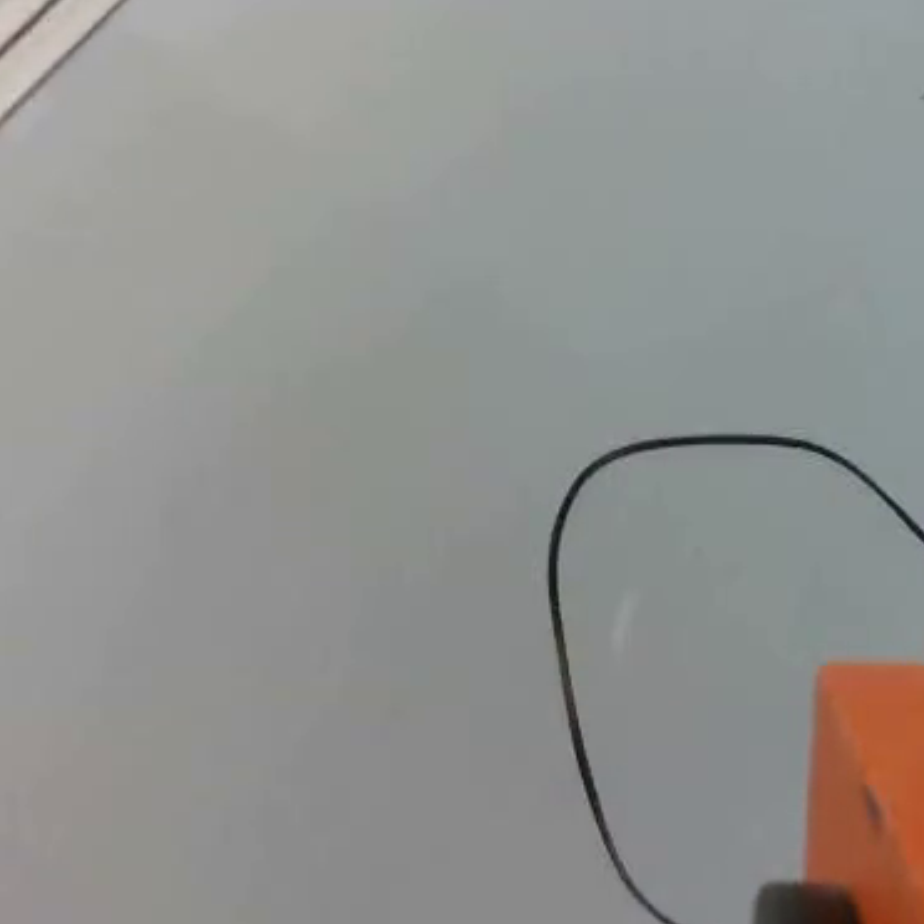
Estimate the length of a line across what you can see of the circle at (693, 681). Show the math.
Real span: about 8.7 cm
Endpoints: (609, 809), (830, 473)
Span in pixels = sqrt((830 - 609)^2 + (809 - 473)^2) = 402 px
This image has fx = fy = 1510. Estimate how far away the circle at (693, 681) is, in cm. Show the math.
Distance = focal length * real span / span in pixels = 1510 * 8.7 / 402 = 32.7 cm
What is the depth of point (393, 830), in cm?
29.9
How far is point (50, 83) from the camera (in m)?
0.32
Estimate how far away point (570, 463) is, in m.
0.32
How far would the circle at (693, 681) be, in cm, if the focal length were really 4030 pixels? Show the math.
Distance = focal length * real span / span in pixels = 4030 * 8.7 / 402 = 87.2 cm
